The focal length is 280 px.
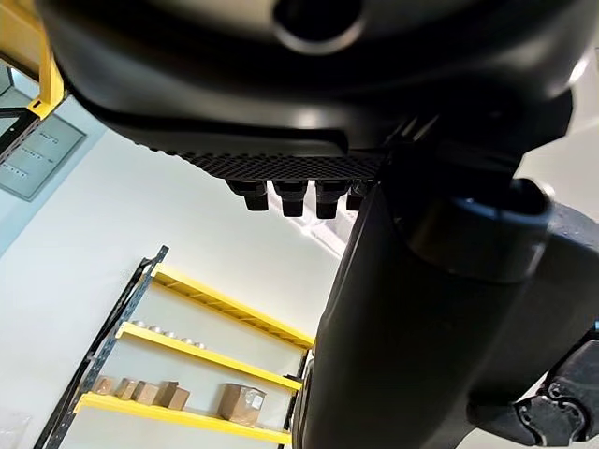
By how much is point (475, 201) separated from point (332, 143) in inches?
1.35

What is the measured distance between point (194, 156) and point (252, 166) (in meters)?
0.02

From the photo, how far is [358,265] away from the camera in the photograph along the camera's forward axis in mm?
83

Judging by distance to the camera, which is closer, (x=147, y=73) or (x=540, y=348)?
(x=147, y=73)

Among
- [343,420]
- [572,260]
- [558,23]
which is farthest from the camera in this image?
[343,420]

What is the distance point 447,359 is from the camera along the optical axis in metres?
0.08

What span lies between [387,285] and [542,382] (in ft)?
0.28

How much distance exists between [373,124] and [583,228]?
60 mm

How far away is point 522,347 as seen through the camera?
0.269 ft

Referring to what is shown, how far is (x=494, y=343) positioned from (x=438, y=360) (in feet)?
0.05

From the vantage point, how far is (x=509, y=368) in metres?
0.09

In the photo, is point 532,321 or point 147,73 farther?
point 532,321

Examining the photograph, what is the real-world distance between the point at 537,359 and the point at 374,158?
0.270ft

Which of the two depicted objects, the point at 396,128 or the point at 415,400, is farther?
the point at 415,400

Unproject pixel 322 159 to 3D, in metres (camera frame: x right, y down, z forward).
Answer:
(0.003, -0.021, 0.074)

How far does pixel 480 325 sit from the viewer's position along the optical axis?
0.07 metres

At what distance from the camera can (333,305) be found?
3.84 inches

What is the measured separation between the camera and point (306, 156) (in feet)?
0.24

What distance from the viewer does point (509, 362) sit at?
0.281 ft

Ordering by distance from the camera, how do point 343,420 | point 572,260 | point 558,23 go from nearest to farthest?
point 558,23 → point 572,260 → point 343,420

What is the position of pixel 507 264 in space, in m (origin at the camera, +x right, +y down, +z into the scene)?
(0.044, 0.006, 0.063)

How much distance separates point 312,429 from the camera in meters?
0.10

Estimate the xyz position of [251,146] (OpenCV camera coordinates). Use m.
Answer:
(-0.014, -0.022, 0.068)
